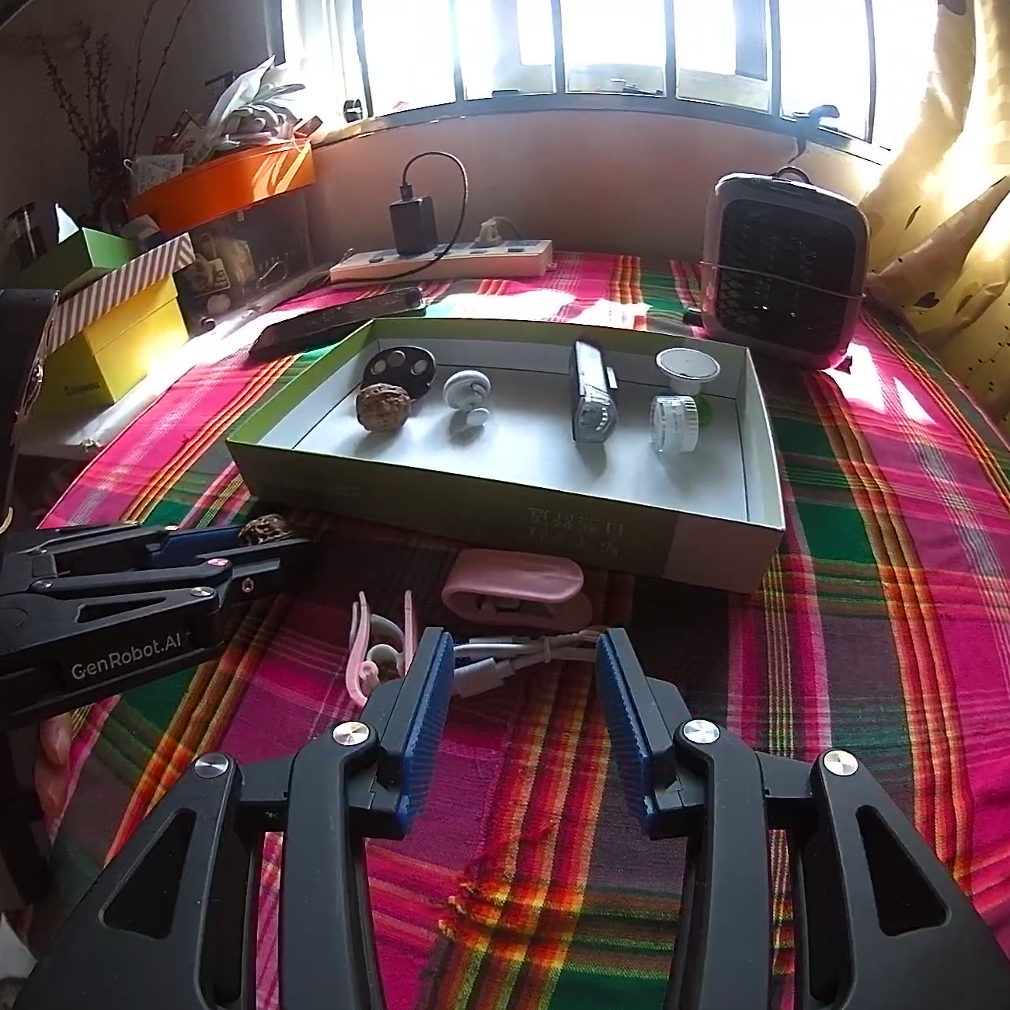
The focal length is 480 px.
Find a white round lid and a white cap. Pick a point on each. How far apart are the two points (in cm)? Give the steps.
White round lid: at (685, 366), depth ≈ 22.4 cm
White cap: at (672, 415), depth ≈ 20.9 cm
Gap across the image ≈ 3.3 cm
Depth gap = 22.4 - 20.9 = 1.5 cm
Distance = √(gap across the image² + depth gap²) = √(3.3² + 1.5²) = 3.6 cm
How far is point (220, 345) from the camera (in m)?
0.41
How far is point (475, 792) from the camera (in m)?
0.12
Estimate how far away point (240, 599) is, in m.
0.14
